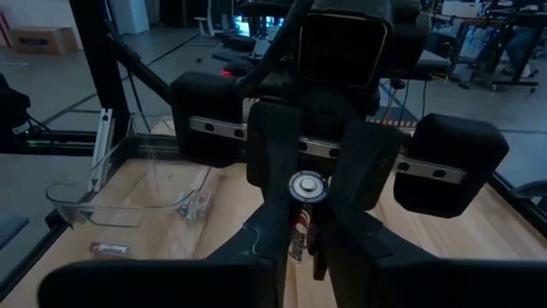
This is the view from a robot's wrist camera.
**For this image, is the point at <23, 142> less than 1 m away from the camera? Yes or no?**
yes

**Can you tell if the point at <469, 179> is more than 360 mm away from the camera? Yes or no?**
no

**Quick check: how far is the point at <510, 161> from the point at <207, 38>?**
464.6 cm

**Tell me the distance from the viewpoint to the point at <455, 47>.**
441.9 cm

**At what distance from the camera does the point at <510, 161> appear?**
231.7 cm

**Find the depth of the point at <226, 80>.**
16.5 cm

